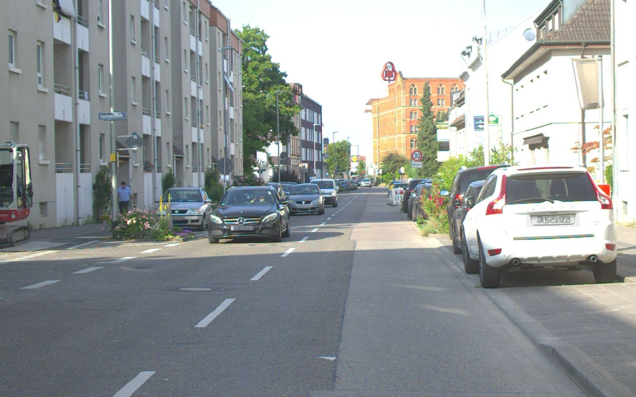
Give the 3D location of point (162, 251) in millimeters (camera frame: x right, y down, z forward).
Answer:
(-3342, 1144, 26500)

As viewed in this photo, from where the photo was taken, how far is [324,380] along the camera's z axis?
9289mm

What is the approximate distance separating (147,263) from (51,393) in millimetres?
13958

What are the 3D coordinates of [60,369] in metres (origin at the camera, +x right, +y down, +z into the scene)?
(-2.05, 1.36, 9.81)

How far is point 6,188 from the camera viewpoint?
30440mm

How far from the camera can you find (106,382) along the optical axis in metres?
9.21

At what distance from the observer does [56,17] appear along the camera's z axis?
40.8 metres

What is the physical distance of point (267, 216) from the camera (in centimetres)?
3064

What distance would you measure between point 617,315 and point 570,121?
38.0 metres

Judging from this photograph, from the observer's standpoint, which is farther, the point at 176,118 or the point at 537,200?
the point at 176,118

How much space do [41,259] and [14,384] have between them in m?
16.3

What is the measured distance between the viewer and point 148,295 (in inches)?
634

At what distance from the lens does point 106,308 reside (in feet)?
47.9

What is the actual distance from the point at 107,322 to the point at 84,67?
3283 centimetres

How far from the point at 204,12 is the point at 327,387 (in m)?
68.5

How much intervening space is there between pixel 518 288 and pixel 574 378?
782cm

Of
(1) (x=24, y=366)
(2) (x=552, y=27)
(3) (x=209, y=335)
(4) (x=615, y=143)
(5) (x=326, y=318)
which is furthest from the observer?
(2) (x=552, y=27)

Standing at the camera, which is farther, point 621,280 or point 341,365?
point 621,280

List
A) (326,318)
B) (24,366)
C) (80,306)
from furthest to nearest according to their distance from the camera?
(80,306)
(326,318)
(24,366)

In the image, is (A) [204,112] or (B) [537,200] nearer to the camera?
(B) [537,200]

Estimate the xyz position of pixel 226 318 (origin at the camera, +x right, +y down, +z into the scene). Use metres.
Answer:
(-1.00, 1.30, 13.40)

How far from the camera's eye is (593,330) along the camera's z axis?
474 inches

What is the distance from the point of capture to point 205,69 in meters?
75.9
